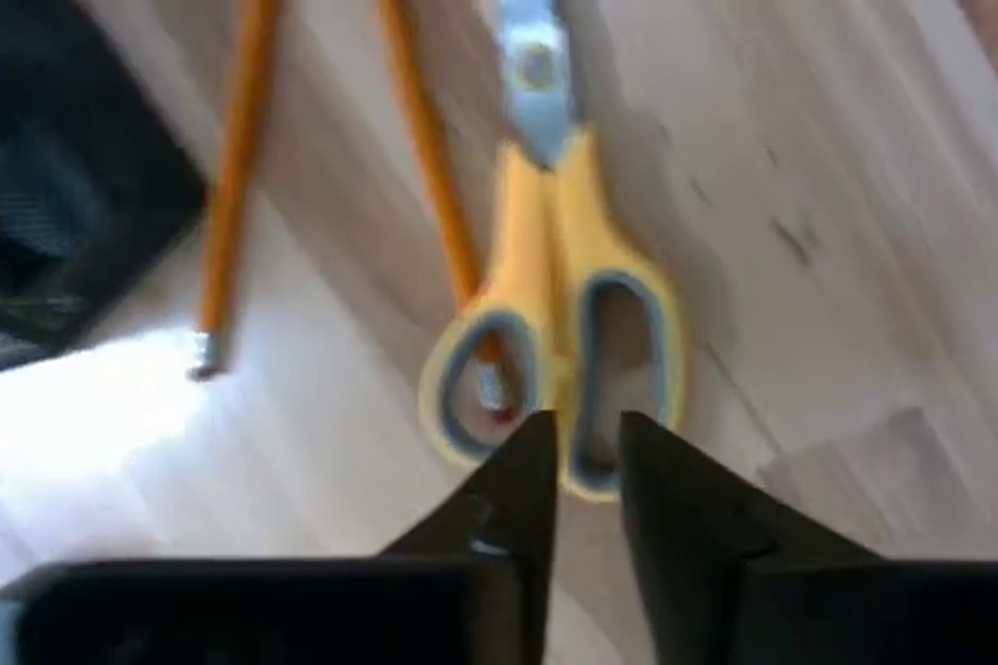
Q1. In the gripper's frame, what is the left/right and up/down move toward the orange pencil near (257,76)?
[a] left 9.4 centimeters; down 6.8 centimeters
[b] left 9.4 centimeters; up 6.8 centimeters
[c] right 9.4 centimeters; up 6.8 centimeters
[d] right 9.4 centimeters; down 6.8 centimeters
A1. b

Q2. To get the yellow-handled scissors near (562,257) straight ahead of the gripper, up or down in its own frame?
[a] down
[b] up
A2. b

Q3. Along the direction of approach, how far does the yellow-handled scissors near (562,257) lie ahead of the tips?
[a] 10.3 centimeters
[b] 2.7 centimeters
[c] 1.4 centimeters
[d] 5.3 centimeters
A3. d

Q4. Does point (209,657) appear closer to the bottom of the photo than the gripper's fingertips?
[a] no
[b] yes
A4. b

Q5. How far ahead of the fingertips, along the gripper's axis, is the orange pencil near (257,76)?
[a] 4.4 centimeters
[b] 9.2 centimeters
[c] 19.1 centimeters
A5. b

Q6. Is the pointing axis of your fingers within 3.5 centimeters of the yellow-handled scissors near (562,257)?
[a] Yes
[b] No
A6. a

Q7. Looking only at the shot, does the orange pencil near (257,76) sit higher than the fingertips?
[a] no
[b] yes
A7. b

